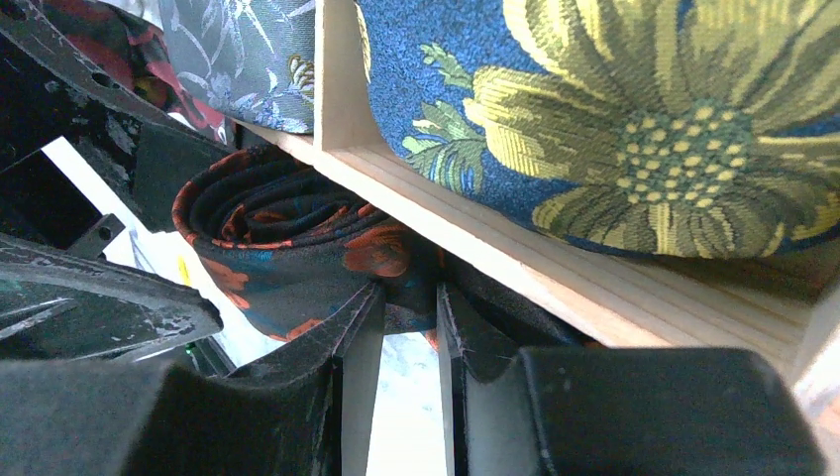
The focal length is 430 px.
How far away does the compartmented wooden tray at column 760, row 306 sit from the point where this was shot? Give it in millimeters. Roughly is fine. ~72mm
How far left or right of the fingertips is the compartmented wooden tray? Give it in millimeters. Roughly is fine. 62mm right
